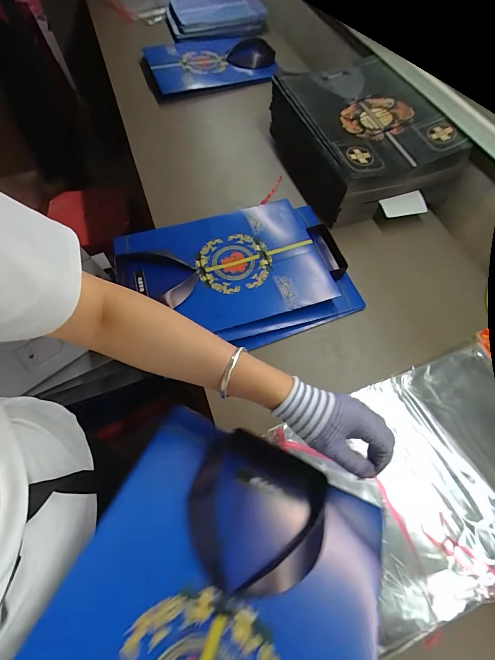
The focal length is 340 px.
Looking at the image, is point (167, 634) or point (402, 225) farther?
point (402, 225)

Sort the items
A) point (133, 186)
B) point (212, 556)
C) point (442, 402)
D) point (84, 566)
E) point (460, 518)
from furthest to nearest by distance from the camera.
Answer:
point (133, 186) > point (442, 402) > point (460, 518) > point (212, 556) > point (84, 566)

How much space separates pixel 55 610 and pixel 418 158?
0.87 metres

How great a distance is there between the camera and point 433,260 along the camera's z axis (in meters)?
0.71

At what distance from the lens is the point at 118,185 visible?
115.2cm

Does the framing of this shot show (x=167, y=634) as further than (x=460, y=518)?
No

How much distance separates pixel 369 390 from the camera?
563 millimetres

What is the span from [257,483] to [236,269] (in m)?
0.40

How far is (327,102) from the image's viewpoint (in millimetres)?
803

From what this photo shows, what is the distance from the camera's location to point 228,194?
131.1 centimetres

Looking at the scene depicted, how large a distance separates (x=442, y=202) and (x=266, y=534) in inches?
31.26

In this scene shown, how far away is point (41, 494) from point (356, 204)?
2.303 ft

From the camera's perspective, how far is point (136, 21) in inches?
51.96

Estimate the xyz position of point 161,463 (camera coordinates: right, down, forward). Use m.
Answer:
(-0.097, 0.150, 0.377)

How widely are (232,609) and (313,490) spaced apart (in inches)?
5.41

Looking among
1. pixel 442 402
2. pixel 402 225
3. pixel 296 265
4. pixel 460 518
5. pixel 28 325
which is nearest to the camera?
pixel 28 325

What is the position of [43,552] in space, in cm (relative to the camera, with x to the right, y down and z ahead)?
(-17.9, 19.5, 29.5)

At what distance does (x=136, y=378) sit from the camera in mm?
735

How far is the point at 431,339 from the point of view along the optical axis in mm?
650

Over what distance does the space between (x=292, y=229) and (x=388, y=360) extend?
350mm

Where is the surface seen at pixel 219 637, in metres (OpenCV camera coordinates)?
(-0.025, 0.271, 0.295)

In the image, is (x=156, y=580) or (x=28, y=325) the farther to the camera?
(x=156, y=580)

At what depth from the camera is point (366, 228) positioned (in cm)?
73.7
